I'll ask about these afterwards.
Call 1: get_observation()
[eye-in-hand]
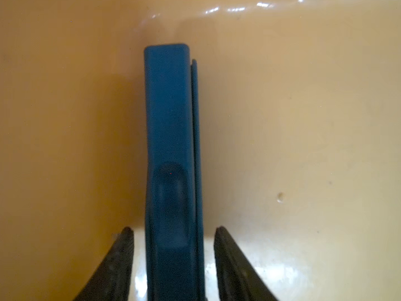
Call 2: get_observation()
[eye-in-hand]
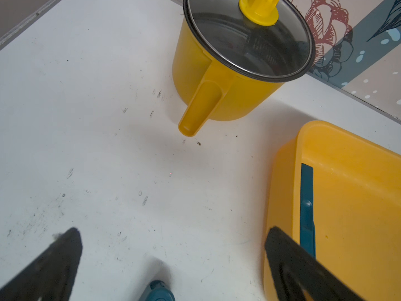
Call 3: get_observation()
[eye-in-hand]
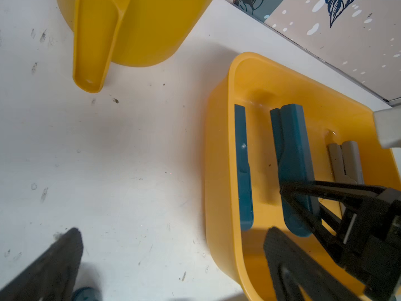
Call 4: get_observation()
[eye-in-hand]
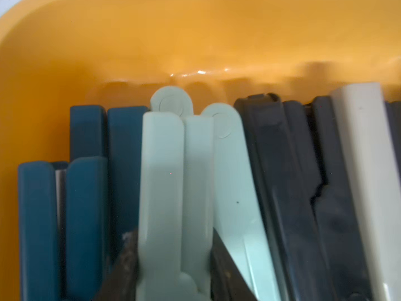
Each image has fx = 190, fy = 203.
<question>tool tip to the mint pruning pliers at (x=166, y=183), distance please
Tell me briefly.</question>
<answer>Close to 37 mm.</answer>
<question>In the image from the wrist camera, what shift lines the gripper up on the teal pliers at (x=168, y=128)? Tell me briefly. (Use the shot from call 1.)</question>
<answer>2 mm left and 53 mm up in the gripper frame.</answer>
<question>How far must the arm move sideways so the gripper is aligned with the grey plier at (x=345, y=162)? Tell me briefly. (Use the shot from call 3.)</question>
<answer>Best guess: 311 mm right.</answer>
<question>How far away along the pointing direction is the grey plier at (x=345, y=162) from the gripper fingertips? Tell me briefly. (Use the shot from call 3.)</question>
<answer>Roughly 214 mm.</answer>
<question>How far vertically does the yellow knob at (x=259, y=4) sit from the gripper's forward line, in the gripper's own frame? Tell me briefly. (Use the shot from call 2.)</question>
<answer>A correction of 109 mm up.</answer>
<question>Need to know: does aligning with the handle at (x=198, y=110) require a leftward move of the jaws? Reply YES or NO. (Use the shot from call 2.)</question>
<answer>NO</answer>
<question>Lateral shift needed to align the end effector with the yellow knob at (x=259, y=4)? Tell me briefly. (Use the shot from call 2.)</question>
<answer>Best guess: 93 mm right.</answer>
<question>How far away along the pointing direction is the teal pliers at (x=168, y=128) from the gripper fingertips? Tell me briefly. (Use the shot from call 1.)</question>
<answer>8 mm in the pointing direction.</answer>
